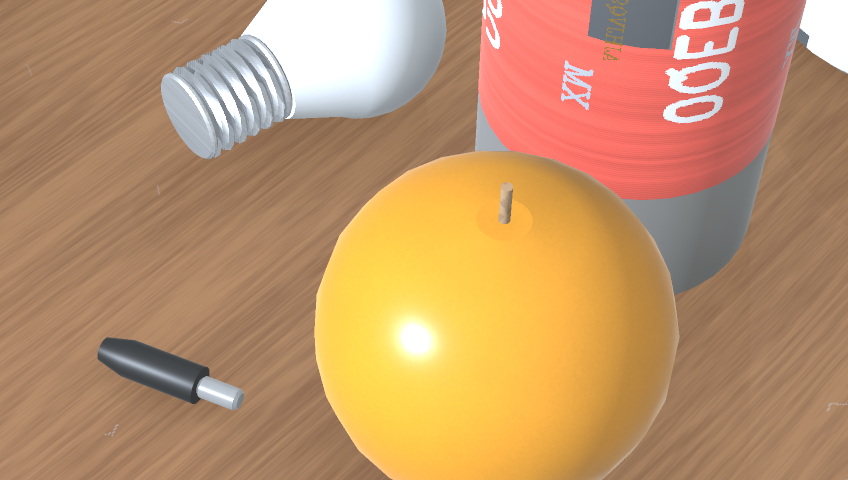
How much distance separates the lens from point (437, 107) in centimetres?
46.7

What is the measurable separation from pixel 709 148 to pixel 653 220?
25mm

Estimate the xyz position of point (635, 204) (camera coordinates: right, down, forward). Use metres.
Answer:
(0.051, -0.009, 0.393)

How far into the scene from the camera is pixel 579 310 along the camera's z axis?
1.090 ft

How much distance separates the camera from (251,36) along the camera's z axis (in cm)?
43.2

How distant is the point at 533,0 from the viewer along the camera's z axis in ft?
1.18

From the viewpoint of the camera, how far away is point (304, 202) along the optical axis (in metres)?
0.44

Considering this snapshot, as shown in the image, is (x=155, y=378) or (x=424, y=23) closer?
(x=155, y=378)

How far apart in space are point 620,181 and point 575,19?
49 mm

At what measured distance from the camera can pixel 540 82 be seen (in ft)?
1.23

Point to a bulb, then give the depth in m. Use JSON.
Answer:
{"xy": [306, 68], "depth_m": 0.428}

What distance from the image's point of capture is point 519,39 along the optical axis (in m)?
0.37

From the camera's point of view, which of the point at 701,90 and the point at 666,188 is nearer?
the point at 701,90

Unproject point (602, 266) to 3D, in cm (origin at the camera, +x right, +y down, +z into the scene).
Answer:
(3.7, 0.5, 33.8)

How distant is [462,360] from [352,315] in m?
0.03

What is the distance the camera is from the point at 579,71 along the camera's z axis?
36.5 centimetres

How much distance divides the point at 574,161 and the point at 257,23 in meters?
0.10

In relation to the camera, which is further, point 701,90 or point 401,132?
point 401,132
